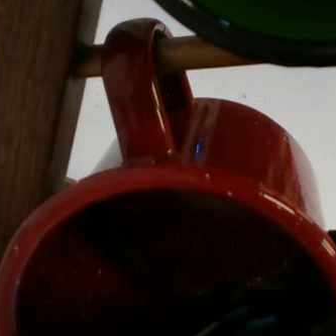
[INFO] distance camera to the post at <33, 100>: 183 mm
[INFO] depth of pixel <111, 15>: 503 mm
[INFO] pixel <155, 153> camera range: 139 mm
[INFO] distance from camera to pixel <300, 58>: 119 mm
